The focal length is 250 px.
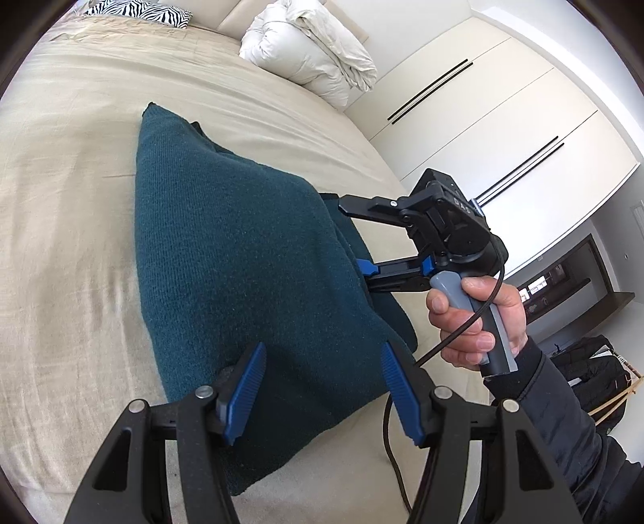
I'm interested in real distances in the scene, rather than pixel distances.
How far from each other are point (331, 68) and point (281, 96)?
1.731ft

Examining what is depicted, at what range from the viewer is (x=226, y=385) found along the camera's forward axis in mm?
77

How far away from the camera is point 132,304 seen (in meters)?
0.115

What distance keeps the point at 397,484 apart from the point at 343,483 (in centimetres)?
8.1

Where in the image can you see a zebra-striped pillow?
[141, 10]

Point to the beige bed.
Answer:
[65,225]

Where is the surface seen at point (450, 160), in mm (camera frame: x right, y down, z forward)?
(920, -846, 1457)

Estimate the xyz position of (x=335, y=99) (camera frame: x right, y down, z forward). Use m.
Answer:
(0.063, -0.927, 1.033)

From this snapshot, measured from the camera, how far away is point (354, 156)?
27.21 inches

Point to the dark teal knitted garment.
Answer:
(241, 258)

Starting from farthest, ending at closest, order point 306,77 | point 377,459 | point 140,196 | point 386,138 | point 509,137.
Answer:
1. point 386,138
2. point 509,137
3. point 306,77
4. point 377,459
5. point 140,196

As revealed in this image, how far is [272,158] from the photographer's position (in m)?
0.340

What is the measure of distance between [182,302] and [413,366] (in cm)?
10.6

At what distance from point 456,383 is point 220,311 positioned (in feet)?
1.493

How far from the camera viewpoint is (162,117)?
0.500 feet

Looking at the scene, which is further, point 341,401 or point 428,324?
point 428,324

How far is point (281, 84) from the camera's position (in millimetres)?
716

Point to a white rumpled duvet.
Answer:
(310, 48)

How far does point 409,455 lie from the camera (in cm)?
21.0

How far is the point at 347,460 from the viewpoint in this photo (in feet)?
0.525

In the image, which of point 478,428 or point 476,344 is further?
point 476,344
